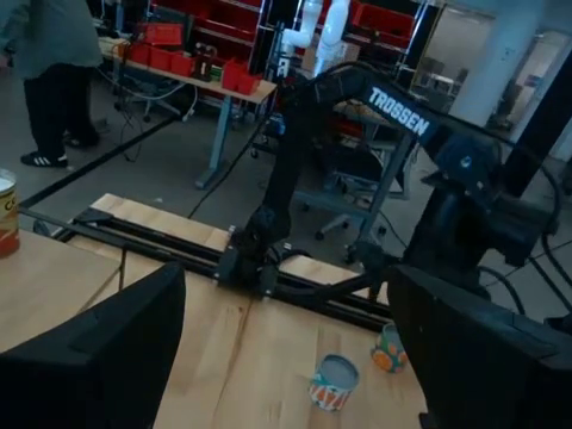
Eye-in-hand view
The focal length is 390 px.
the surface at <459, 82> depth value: 5.12 metres
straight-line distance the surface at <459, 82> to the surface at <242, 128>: 2.91 metres
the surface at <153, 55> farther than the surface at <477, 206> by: 2.16 metres
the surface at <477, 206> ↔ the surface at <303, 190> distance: 2.14 metres
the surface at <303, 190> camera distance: 2.62 metres
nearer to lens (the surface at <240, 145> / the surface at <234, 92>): the surface at <234, 92>
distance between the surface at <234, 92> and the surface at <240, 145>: 1.32 metres
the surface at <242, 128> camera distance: 4.41 metres
